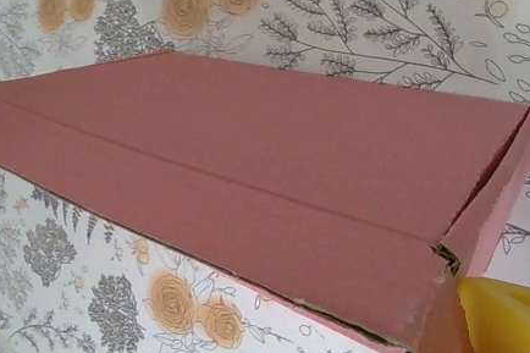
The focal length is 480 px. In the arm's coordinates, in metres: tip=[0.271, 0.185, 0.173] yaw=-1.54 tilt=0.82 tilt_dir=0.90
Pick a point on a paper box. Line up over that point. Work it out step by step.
Paper box: at (390, 183)
Where the gripper would land: (427, 209)
Offset right in the image ≈ 0.023 m (measured in the arm's xy plane; from this camera angle, the point appears left of the landing spot)
Offset up in the image ≈ 0.021 m
Image right, in the arm's axes = (cos(yaw), sin(yaw)) = (cos(-1.54), sin(-1.54)) = (0.031, -1.000)
Image up, in the arm's axes = (-sin(yaw), cos(yaw)) = (1.000, 0.031)
Move = offset right × image right + offset up × image up = 0.023 × (0.031, -1.000) + 0.021 × (1.000, 0.031) = (0.022, -0.022) m
New position = tip + move = (0.271, 0.185) + (0.022, -0.022) = (0.293, 0.163) m
Distance to move = √(0.022² + (-0.022)²) = 0.031 m
Already lined up (within 0.02 m)? 0.031 ≥ 0.02, so no
